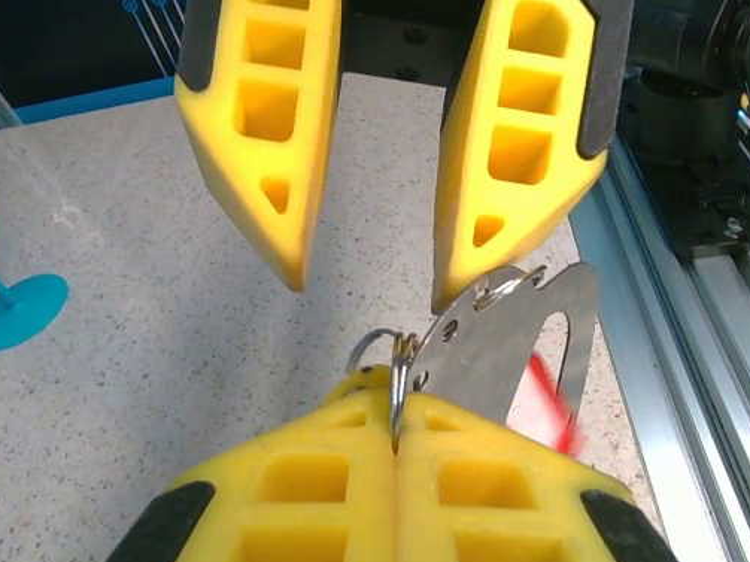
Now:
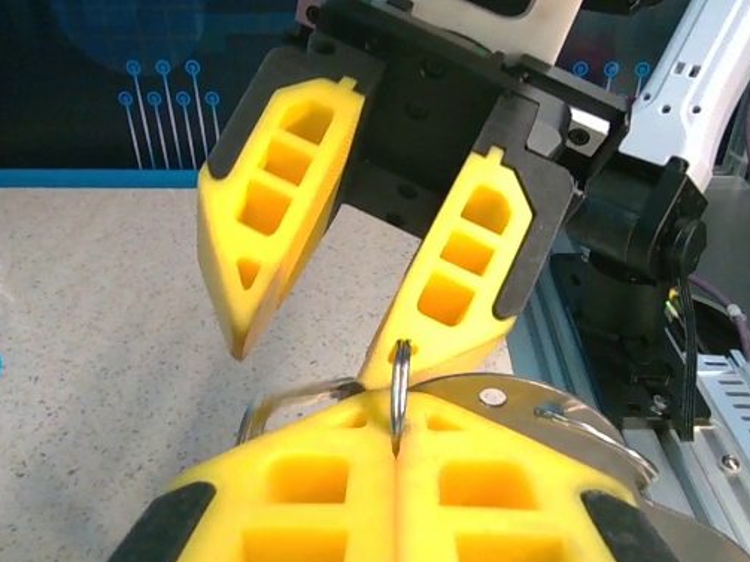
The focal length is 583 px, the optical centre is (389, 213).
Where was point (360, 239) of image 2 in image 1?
[392, 105]
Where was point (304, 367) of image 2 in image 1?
[349, 246]
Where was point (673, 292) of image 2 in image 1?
[745, 100]
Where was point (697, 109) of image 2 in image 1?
out of view
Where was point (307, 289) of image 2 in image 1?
[344, 167]
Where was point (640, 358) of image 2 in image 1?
[710, 180]
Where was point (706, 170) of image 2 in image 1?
out of view
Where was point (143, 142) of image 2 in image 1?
[161, 47]
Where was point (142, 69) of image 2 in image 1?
out of view
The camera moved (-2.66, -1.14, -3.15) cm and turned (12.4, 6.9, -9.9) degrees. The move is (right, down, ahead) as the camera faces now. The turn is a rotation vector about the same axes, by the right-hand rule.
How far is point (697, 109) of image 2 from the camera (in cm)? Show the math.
In image 1: out of view, so can't triangulate
Estimated depth ~ 37.1 cm
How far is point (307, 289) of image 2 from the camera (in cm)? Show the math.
In image 1: (344, 167)
Lens distortion: small
With the camera's turn undone = (344, 167) rotated by (-12.4, -6.9, 9.9) degrees = (270, 280)
Shift in x = 270 - 307 = -37 px
Pixels from centre = 270 - 389 = -119 px
Depth = (focal length * move right - pixels from centre * move ahead) / shift = (583 * (-2.66) - (-119) * (-3.15)) / (-37) = (-1550.78 - 374.85) / (-37) = -1925.63 / (-37) = 52.0 cm
